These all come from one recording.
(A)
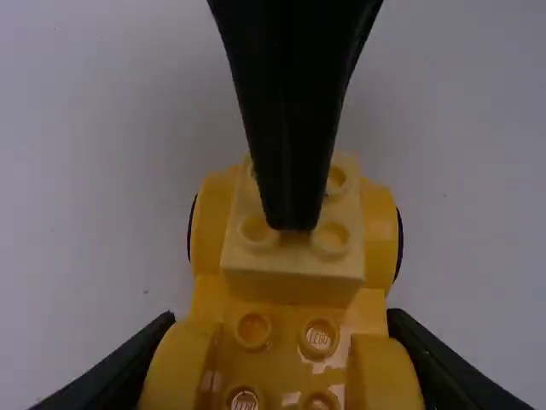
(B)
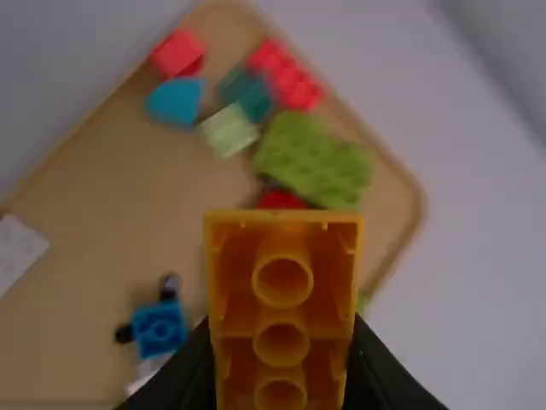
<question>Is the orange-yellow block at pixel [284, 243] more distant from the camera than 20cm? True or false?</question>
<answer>false</answer>
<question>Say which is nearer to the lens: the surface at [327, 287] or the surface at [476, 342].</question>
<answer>surface at [327, 287]</answer>
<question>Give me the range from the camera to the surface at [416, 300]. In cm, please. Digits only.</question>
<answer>31.6</answer>
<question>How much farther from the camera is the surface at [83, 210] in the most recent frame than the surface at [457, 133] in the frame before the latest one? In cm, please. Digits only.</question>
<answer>7.3</answer>
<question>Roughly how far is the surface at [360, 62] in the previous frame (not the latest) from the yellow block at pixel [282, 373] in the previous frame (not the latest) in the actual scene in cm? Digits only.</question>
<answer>16.2</answer>
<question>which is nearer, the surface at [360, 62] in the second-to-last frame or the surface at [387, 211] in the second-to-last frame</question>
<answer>surface at [387, 211] in the second-to-last frame</answer>
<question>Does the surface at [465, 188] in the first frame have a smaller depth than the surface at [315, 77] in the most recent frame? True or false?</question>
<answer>true</answer>
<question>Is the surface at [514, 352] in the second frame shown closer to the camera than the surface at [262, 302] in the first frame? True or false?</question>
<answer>false</answer>
